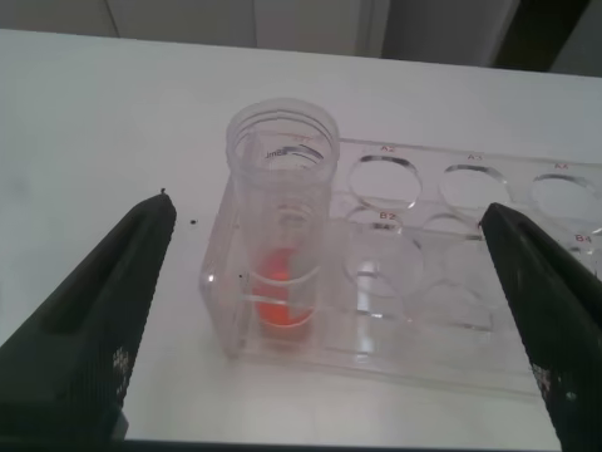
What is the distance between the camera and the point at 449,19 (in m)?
0.883

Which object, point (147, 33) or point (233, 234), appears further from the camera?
point (147, 33)

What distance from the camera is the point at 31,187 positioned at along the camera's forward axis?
0.790ft

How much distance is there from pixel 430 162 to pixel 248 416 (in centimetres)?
13.5

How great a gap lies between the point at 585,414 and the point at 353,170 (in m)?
0.119

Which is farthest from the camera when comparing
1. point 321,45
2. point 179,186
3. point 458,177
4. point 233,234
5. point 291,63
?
point 321,45

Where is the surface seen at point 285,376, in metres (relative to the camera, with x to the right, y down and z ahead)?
(-0.007, 0.069, 0.186)

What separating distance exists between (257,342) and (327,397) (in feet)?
0.135

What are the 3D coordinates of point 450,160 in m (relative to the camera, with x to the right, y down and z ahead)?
(0.064, -0.028, 0.175)

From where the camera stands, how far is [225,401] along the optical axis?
179mm

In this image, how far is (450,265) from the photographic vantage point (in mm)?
158

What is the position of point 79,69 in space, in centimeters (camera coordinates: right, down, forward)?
(-16.4, -11.6, 29.8)

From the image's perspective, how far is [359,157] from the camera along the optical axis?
0.577 feet

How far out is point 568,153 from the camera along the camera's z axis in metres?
0.273

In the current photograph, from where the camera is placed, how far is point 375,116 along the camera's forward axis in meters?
0.281

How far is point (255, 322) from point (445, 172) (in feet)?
0.364

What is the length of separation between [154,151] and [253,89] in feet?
0.277

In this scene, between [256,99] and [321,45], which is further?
[321,45]

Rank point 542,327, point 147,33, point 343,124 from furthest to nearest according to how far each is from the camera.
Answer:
point 147,33
point 343,124
point 542,327

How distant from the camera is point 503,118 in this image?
287 millimetres

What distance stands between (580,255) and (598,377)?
0.101 meters

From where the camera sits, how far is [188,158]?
25.7 centimetres

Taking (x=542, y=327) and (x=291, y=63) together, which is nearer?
(x=542, y=327)
